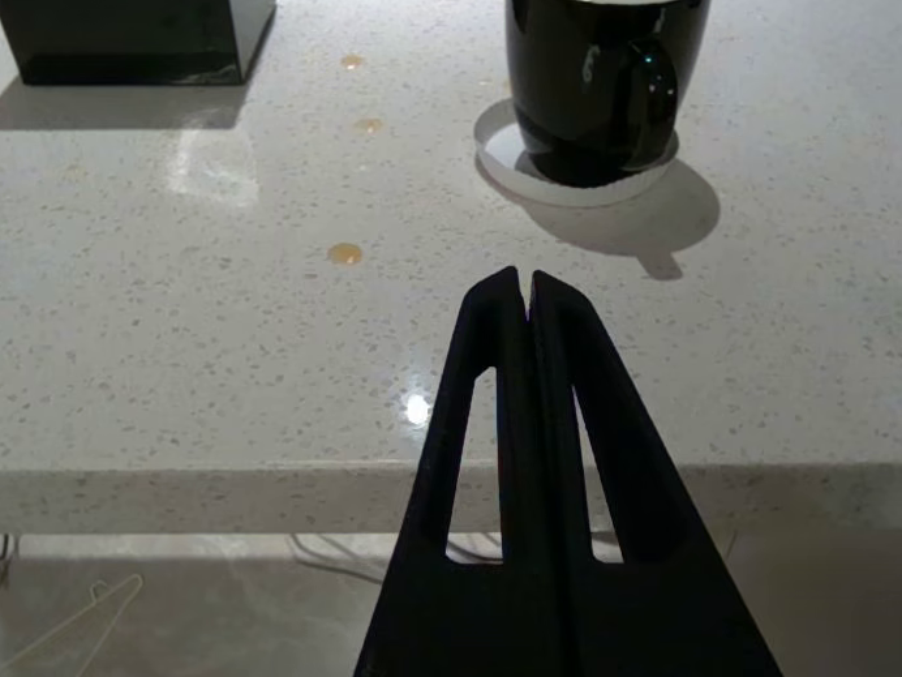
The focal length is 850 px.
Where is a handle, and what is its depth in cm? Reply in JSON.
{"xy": [651, 75], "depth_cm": 34.7}
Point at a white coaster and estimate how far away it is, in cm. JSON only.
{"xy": [506, 162], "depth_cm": 42.5}
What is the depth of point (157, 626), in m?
1.163
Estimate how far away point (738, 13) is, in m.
0.573
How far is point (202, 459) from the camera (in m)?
0.293
